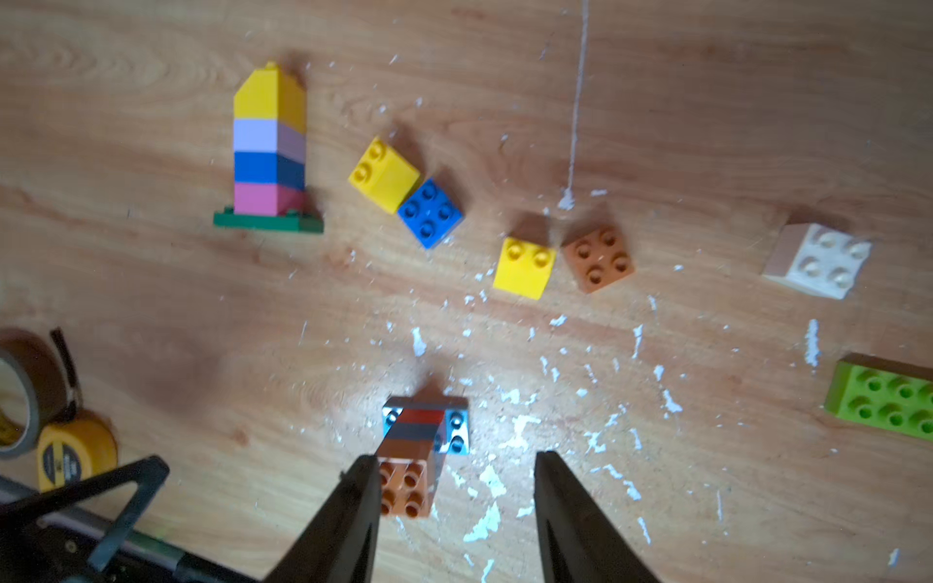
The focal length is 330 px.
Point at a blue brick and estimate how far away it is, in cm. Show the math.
Location: (430, 214)
Endpoints: (411, 195), (448, 233)
Size in pixels = sqrt((448 - 411)**2 + (233 - 195)**2) = 53 px
True size ~ 3.4 cm
Depth = focal length * true size / size in pixels = 330 * 3.4 / 53 = 21.2 cm
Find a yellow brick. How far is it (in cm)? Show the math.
Location: (383, 175)
Endpoints: (367, 197), (401, 156)
Size in pixels = sqrt((401 - 367)**2 + (197 - 156)**2) = 53 px
True size ~ 3.3 cm
Depth = focal length * true size / size in pixels = 330 * 3.3 / 53 = 20.5 cm
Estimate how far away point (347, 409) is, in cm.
25.7
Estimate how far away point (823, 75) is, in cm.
19.3
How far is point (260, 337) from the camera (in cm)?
26.2
